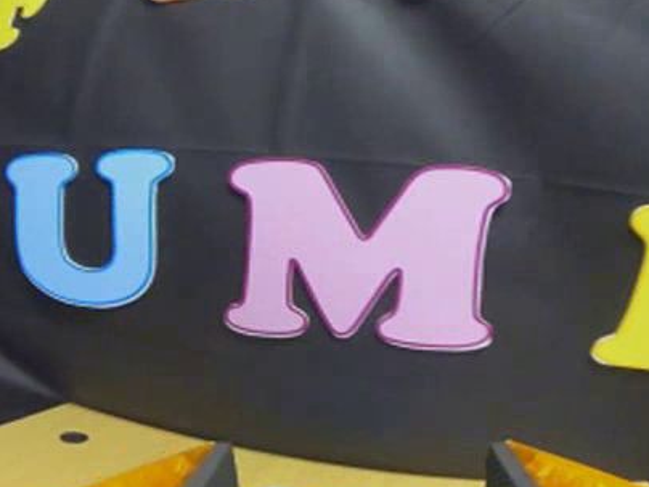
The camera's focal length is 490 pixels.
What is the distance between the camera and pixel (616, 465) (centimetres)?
62.1 centimetres.
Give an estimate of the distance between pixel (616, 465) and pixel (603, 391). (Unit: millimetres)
192 millimetres.
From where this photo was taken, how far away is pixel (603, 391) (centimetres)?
59.9 centimetres.
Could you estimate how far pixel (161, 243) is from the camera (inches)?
27.1 inches.
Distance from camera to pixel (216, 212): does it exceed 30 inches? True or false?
False.
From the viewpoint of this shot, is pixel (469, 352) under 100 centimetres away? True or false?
True.
